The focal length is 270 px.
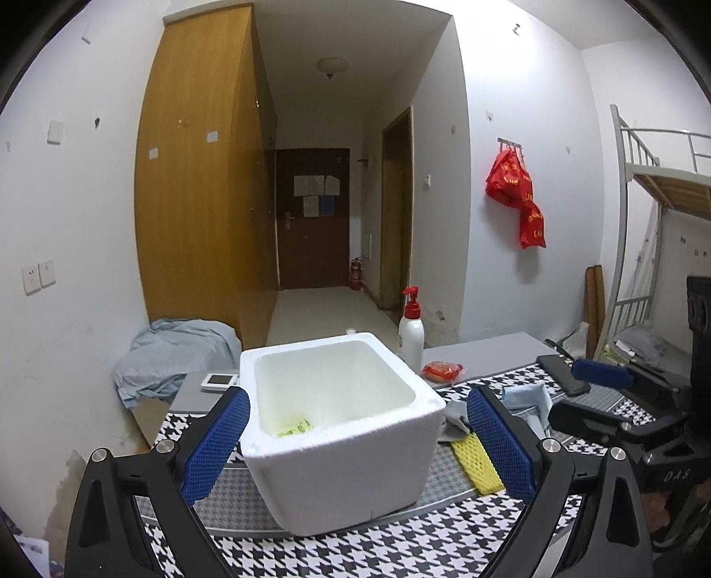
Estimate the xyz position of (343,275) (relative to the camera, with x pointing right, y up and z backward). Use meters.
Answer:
(-0.207, 0.503, -4.023)

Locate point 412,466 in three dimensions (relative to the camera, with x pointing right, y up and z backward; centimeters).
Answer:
(5.3, -15.2, -23.1)

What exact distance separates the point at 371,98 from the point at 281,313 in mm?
2846

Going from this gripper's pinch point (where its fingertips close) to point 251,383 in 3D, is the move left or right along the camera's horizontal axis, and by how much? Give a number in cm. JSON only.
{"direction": "left", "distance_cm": 10.6}

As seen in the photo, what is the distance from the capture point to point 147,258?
1.156 metres

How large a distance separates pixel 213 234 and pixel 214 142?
48.6cm

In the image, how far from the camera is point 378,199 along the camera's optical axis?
2.908 meters

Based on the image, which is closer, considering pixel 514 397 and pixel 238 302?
pixel 514 397

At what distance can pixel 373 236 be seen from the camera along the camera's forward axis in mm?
3180

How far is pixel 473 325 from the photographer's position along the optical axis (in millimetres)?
1574

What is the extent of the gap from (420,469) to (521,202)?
1.542m

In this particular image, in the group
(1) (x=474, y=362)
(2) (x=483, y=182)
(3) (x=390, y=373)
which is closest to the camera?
(3) (x=390, y=373)

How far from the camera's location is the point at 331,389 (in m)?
0.357

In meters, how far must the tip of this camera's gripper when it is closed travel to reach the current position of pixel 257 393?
0.159

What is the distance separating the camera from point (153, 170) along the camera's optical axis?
3.296 feet

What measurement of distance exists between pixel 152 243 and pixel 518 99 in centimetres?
236.3

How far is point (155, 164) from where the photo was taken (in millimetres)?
996

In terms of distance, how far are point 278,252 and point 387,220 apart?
67.82 inches

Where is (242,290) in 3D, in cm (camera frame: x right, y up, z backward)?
(-69.0, 11.6, -153.5)

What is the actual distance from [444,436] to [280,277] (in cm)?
375.2

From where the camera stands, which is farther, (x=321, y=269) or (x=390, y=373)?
(x=321, y=269)

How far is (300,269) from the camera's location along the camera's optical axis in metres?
3.871

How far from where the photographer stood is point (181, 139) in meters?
0.991

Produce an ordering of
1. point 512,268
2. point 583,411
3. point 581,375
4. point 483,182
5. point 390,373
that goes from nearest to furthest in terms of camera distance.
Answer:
point 583,411 → point 581,375 → point 390,373 → point 483,182 → point 512,268

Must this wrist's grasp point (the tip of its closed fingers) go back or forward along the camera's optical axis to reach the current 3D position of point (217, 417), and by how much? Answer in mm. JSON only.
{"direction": "back", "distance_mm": 47}

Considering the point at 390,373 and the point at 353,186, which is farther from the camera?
the point at 353,186

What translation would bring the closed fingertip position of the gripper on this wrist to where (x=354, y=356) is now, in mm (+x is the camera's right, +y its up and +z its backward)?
(-4, -27, -222)
